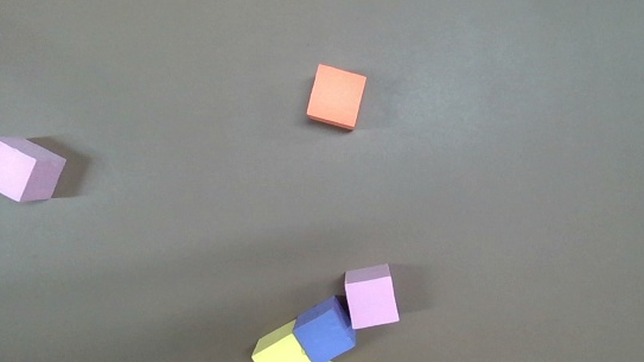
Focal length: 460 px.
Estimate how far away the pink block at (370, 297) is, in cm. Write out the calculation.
Physical span ≈ 7.4 cm
Endpoints: (365, 269), (376, 325)
Span in pixels = √((376 - 365)² + (325 - 269)²) = 57 px
Depth = focal length × physical span / span in pixels = 460 × 7.4 / 57 = 59.7 cm
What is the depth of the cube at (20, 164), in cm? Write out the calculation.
Physical span ≈ 7.6 cm
Endpoints: (7, 195), (31, 142)
Span in pixels = √((31 - 7)² + (195 - 142)²) = 58 px
Depth = focal length × physical span / span in pixels = 460 × 7.6 / 58 = 60.3 cm
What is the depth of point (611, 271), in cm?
63.2
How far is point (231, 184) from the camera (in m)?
0.620
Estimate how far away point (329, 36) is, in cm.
59.8
